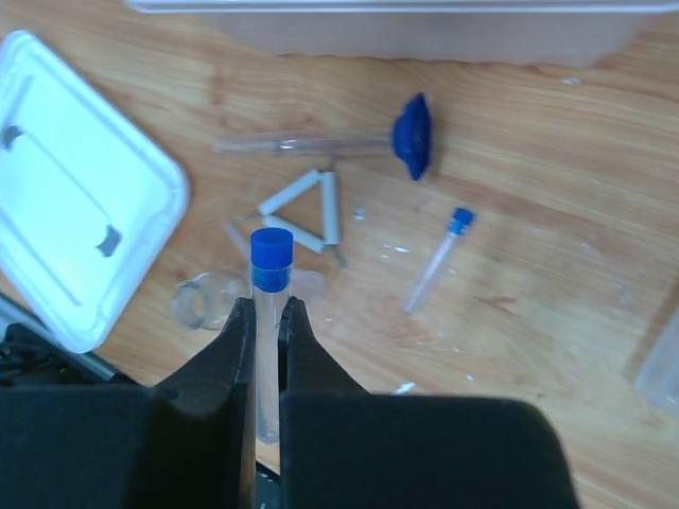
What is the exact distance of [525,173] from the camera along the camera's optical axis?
12.33 inches

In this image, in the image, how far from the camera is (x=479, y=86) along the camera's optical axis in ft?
1.05

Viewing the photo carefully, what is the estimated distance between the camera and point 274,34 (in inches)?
11.64

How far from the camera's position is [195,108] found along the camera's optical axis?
390 mm

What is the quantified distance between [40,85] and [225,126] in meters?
0.23

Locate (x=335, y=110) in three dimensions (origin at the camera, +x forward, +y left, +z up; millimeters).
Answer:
(351, 4, 111)

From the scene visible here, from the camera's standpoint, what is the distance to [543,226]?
31.1cm

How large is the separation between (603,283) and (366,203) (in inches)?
6.35

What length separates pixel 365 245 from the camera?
34.7 cm

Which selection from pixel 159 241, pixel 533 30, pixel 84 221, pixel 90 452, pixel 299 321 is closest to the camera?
pixel 90 452

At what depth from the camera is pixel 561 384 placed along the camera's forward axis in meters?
0.31

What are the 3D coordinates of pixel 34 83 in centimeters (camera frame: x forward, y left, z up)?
(44.6, 32.1, 18.1)

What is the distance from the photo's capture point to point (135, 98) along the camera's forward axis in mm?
410

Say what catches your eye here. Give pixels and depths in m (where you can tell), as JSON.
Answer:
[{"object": "thin clear blue-tipped rod", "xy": [325, 141]}, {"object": "clear cup", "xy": [197, 300]}, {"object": "white triangle", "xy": [309, 207], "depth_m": 0.359}, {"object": "clear blue-capped tube", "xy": [270, 278]}]

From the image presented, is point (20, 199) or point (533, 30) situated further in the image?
point (20, 199)

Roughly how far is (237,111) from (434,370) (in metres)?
0.26

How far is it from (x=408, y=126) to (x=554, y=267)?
0.432 feet

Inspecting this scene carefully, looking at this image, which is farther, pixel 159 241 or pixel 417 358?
pixel 159 241
